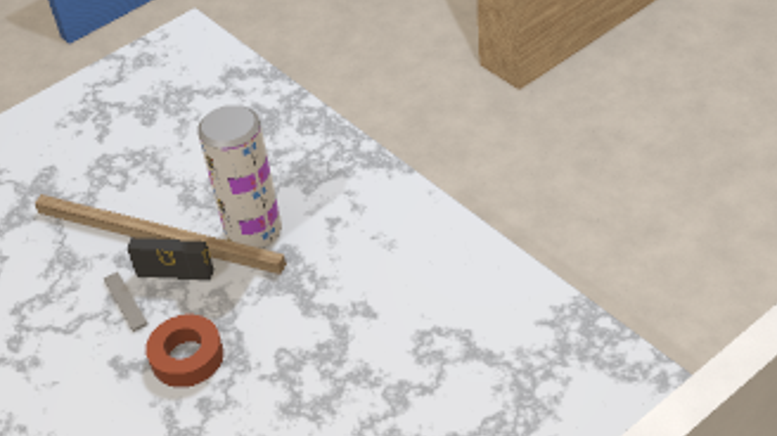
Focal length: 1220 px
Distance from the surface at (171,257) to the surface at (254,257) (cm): 7.2
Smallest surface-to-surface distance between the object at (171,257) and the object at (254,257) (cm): 1.3
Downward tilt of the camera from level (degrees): 46
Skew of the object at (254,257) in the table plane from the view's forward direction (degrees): 63
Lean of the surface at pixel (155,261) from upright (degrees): 1
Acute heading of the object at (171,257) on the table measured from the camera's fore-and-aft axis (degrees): 77
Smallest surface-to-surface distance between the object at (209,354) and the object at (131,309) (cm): 2.2
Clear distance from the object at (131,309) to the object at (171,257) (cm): 1.2
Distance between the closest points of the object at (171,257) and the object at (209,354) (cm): 5.3
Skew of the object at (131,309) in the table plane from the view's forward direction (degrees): 26
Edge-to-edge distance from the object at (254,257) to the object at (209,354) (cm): 7.7
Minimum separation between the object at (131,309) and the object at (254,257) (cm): 4.4
